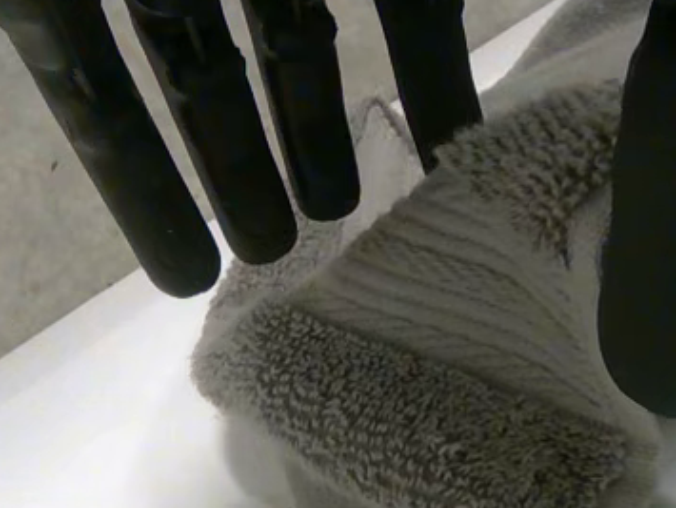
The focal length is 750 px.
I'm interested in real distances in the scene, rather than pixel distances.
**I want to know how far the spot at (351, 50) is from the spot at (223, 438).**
505 millimeters.

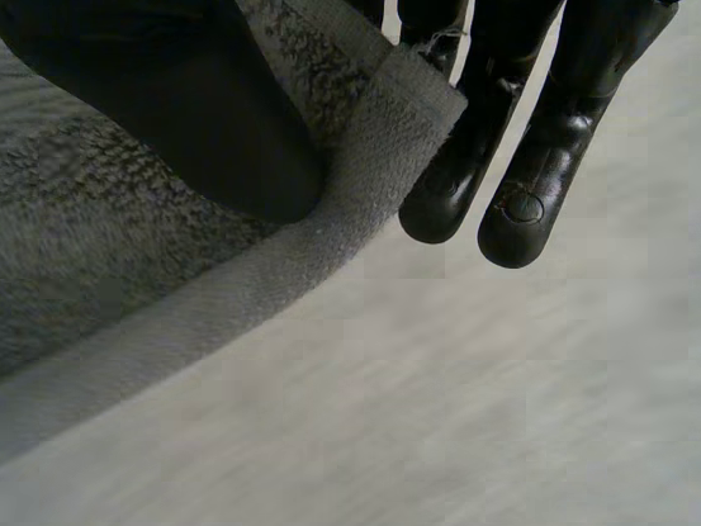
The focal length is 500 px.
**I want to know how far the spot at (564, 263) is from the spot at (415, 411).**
275 millimeters.

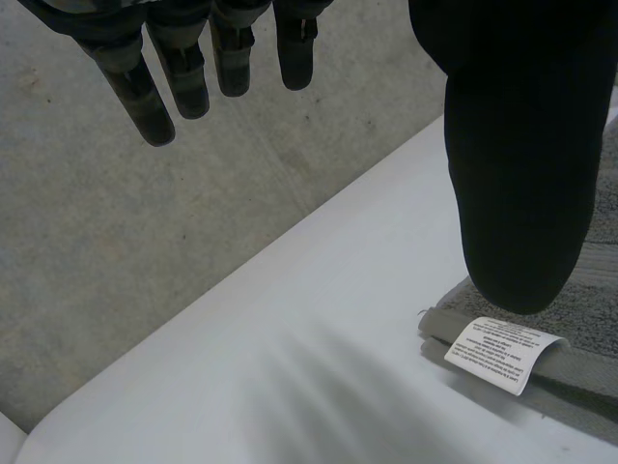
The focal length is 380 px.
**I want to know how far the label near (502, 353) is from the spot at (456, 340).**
31 millimeters.

